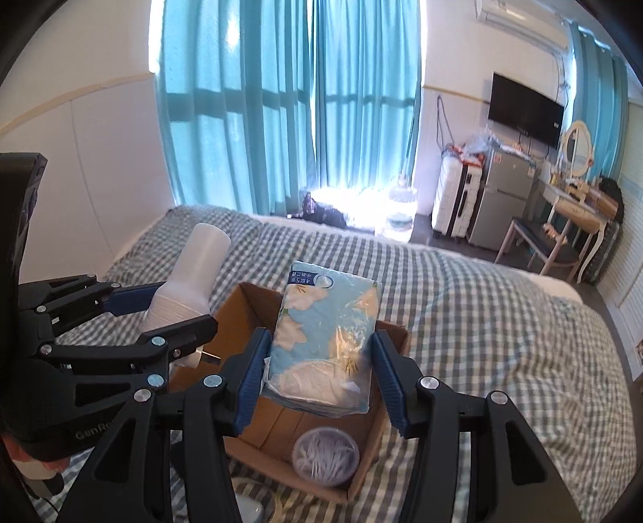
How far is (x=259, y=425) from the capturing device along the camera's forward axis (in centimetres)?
27.3

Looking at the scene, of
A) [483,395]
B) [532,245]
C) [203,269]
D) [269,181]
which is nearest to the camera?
[203,269]

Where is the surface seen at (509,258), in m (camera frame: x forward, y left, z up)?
(1.568, -1.498, 0.087)

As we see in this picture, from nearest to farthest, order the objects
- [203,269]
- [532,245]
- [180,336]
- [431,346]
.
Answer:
1. [180,336]
2. [203,269]
3. [431,346]
4. [532,245]

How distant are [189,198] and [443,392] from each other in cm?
117.5

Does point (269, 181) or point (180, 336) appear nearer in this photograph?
point (180, 336)

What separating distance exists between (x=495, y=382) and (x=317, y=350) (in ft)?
0.884

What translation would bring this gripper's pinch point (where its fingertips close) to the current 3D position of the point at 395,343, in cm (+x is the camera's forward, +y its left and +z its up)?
(12.2, -7.8, -4.3)

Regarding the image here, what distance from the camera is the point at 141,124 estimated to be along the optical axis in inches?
21.61

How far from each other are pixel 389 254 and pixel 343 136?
1943mm

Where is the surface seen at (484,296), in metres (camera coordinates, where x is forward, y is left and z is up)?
(0.319, -0.247, -0.041)

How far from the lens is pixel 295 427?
0.892 feet

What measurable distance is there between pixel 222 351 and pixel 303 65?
215.4cm

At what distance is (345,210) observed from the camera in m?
1.965

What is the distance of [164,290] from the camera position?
135 millimetres

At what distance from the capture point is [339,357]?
4.14 inches

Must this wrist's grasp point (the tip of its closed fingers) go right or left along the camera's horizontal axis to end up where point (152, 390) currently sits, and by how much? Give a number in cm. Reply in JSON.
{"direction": "left", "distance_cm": 6.3}

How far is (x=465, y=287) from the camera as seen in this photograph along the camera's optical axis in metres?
0.342

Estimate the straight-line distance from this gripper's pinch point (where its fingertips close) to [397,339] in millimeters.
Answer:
148

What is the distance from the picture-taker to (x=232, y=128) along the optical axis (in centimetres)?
106.6

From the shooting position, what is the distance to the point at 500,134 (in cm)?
138.3

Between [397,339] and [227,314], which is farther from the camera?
[227,314]

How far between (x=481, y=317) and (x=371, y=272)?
212mm

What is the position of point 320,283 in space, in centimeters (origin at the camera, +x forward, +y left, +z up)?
(12.6, 0.1, -0.7)

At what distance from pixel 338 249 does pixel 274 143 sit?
1.302m

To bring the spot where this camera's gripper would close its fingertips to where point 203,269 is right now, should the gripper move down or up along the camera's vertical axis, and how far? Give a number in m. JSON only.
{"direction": "up", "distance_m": 0.036}

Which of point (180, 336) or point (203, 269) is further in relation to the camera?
point (203, 269)
